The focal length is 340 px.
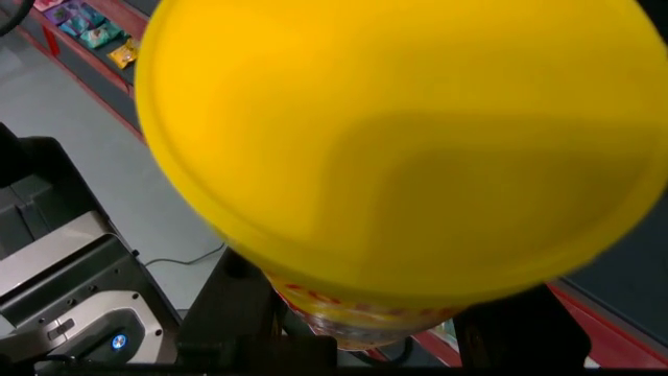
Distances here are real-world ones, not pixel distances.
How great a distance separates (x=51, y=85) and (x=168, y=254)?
3.907 ft

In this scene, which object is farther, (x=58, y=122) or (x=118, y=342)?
(x=58, y=122)

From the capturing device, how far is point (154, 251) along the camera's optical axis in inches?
51.73

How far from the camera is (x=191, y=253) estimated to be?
4.273 ft

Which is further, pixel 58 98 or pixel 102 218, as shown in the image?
pixel 58 98

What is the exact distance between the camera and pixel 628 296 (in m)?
0.27

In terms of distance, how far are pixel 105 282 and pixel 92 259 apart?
3.7 cm

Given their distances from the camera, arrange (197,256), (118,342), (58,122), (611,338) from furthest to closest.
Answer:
(58,122) → (197,256) → (118,342) → (611,338)

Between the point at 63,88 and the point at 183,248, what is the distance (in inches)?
45.00

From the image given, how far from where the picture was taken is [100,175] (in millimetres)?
1476

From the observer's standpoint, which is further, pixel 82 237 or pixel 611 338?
pixel 82 237

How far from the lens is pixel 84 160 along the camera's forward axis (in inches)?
59.67

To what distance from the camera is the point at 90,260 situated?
0.45m

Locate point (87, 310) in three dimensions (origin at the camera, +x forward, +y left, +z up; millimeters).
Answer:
(415, 297, -146)

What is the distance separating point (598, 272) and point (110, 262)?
0.54m

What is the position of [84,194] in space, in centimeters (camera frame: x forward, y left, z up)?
(48.9, 35.5, -0.8)

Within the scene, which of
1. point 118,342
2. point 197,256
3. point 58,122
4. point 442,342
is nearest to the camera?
point 118,342

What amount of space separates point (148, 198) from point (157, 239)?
193 millimetres

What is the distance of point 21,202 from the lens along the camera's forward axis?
472mm

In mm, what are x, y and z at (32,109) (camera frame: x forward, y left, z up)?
(1663, 1453, 389)

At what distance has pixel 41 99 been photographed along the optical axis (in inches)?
66.56

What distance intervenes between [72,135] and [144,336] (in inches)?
62.49

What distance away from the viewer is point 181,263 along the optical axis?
1284 millimetres
